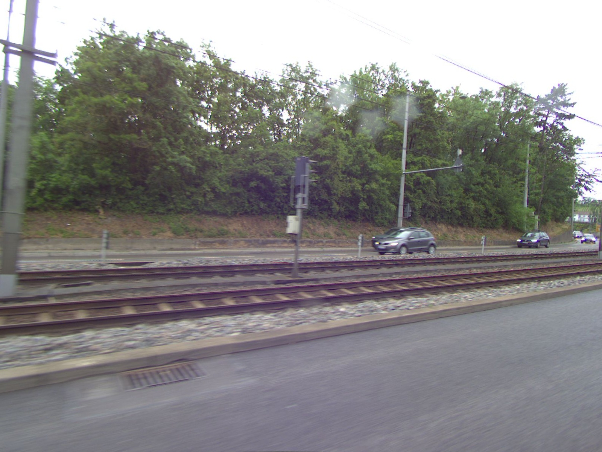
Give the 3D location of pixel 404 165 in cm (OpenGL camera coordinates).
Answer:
(926, 525, -3389)

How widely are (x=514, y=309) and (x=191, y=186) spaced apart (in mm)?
19296

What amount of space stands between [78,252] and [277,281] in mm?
11981

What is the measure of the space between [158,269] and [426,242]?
15733mm

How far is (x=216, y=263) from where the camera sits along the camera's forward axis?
12.0m

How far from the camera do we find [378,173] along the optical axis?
106 feet

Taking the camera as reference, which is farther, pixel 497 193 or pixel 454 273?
pixel 497 193

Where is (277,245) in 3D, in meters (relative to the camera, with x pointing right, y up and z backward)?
(-1.53, -1.21, -23.97)

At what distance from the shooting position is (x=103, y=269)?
10.2 m

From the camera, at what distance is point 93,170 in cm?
2000

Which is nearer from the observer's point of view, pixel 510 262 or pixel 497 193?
pixel 510 262

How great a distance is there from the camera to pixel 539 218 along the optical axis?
56041 mm

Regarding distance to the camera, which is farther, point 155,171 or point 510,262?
point 155,171

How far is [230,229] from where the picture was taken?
22.9m

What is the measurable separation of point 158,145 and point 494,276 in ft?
56.0

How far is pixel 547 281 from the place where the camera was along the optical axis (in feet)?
34.7

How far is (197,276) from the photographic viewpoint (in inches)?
389

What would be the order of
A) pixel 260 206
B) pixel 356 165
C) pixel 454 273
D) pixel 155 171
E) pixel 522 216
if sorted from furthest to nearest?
pixel 522 216
pixel 356 165
pixel 260 206
pixel 155 171
pixel 454 273

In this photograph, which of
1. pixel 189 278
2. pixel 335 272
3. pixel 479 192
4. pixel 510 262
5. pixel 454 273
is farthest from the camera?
pixel 479 192

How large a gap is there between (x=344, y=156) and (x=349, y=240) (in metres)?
6.17

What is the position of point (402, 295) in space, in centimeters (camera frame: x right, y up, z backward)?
(230, -153, -858)

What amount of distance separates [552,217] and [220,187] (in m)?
68.0

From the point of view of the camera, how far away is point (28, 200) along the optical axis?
18.5m
